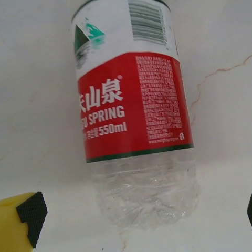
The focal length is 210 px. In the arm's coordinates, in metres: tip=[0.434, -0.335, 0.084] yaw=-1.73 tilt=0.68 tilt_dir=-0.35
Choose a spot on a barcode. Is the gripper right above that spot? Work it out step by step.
Barcode: pixel (148, 20)
Going straight down, the gripper lands at: (141, 199)
Offset right in the picture ≈ 0.004 m
Offset up in the picture ≈ 0.097 m
Picture right, in the arm's axes = (cos(yaw), sin(yaw)) = (cos(-1.73), sin(-1.73)) = (-0.159, -0.987)
Picture up, in the arm's axes = (-sin(yaw), cos(yaw)) = (0.987, -0.159)
Move = offset right × picture right + offset up × picture up = 0.004 × (-0.159, -0.987) + 0.097 × (0.987, -0.159) = (0.095, -0.019) m
Target = tip + move = (0.434, -0.335) + (0.095, -0.019) = (0.529, -0.354) m
Length of the move = √(0.095² + (-0.019)²) = 0.097 m
Lined up (within 0.02 m)? 0.097 ≥ 0.02, so no
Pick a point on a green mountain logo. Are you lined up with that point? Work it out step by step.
Green mountain logo: pixel (87, 35)
Going straight down, the gripper lands at: (141, 199)
Offset right in the picture ≈ -0.031 m
Offset up in the picture ≈ 0.089 m
Picture right, in the arm's axes = (cos(yaw), sin(yaw)) = (cos(-1.73), sin(-1.73)) = (-0.159, -0.987)
Picture up, in the arm's axes = (-sin(yaw), cos(yaw)) = (0.987, -0.159)
Move = offset right × picture right + offset up × picture up = -0.031 × (-0.159, -0.987) + 0.089 × (0.987, -0.159) = (0.093, 0.016) m
Target = tip + move = (0.434, -0.335) + (0.093, 0.016) = (0.527, -0.319) m
Length of the move = √(0.093² + 0.016²) = 0.094 m
Lined up (within 0.02 m)? 0.094 ≥ 0.02, so no
